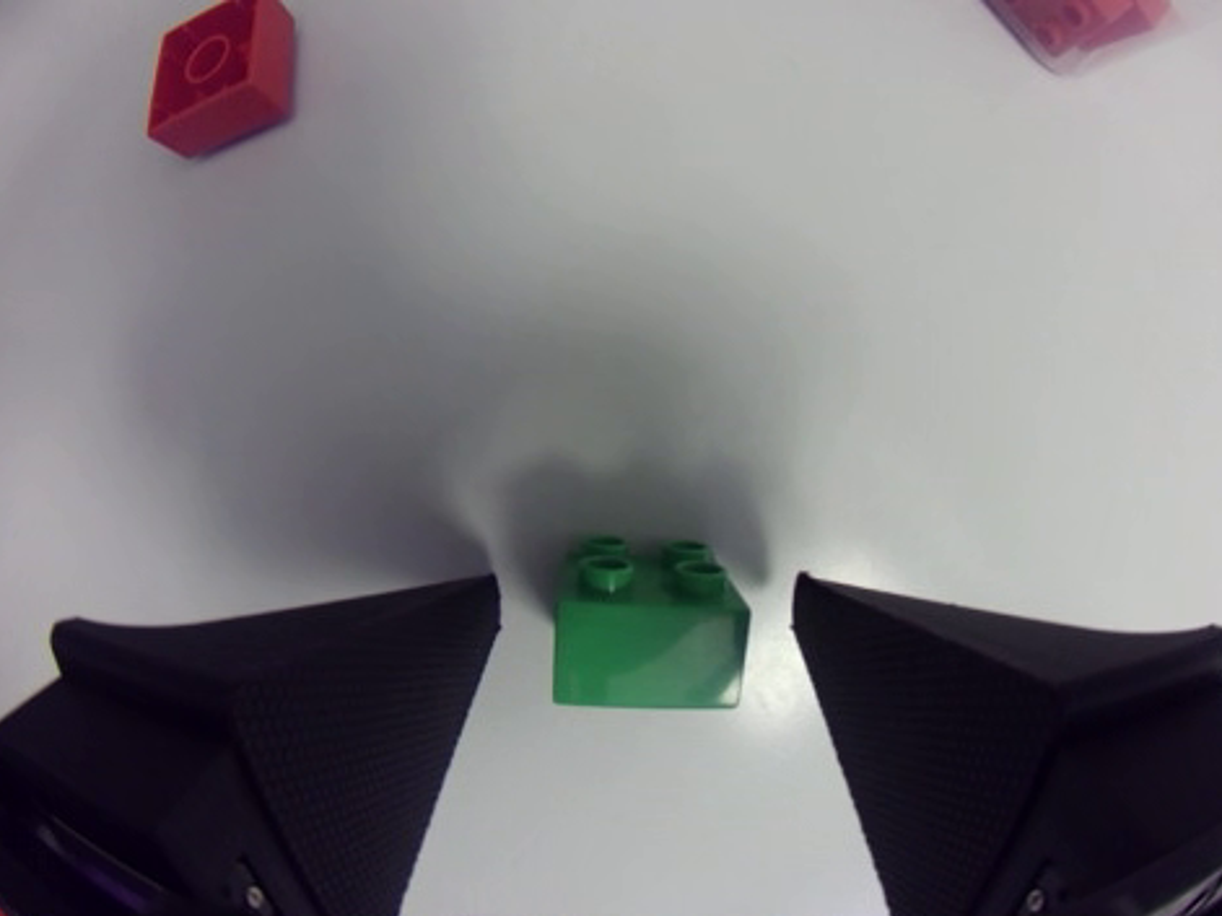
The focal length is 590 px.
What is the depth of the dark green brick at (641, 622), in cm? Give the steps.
Real size ~ 3.0 cm
Opposite edges: (557, 619), (749, 628)
Size in pixels = sqrt((749 - 557)**2 + (628 - 619)**2) = 192 px
Depth = focal length * real size / size in pixels = 590 * 3.0 / 192 = 9.2 cm
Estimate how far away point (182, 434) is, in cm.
10.9
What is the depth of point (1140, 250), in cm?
13.0
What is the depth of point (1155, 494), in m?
0.136
